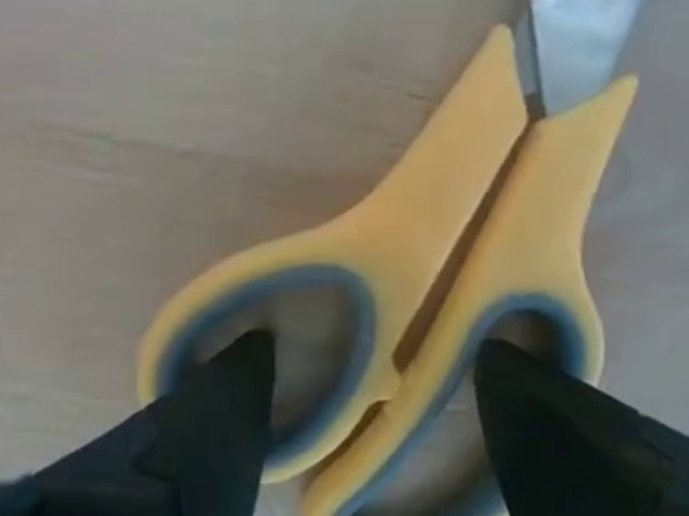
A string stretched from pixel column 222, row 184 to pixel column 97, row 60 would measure 2.6 cm.
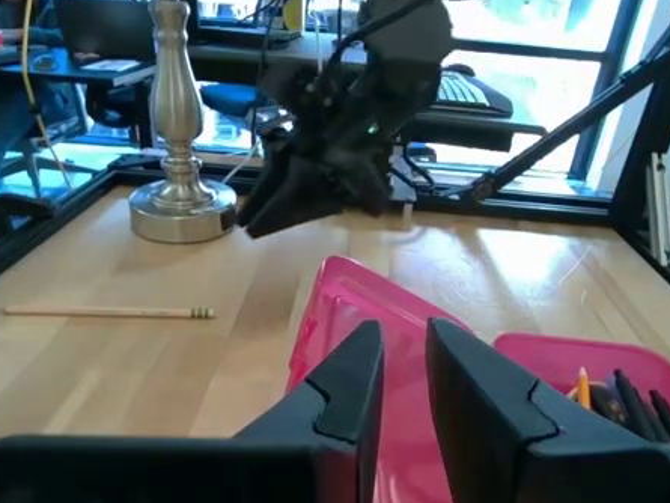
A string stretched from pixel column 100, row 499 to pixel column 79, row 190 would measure 69.9 cm.
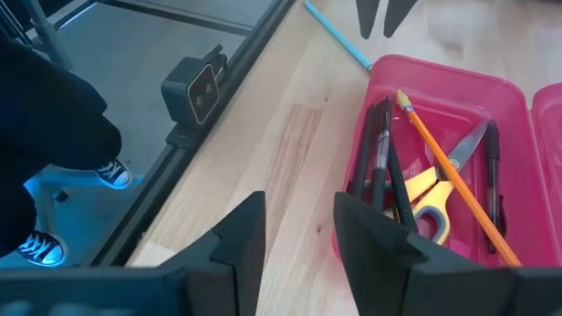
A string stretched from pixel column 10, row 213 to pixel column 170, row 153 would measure 54.0 cm.
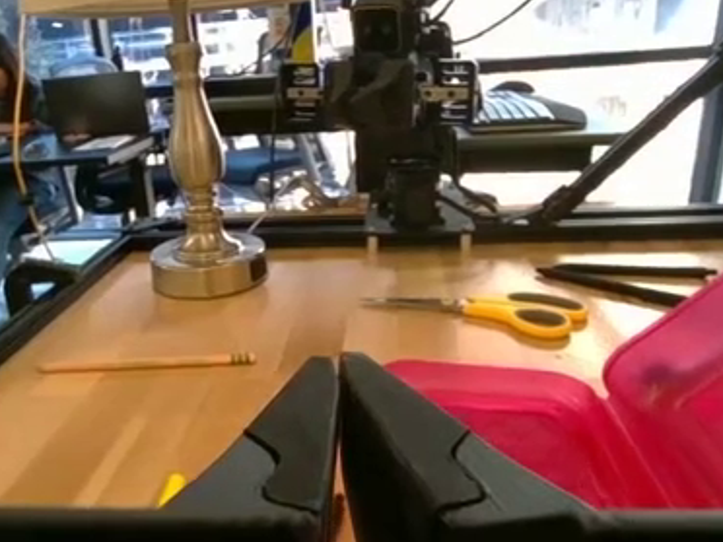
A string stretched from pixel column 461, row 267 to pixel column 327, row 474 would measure 63.6 cm.
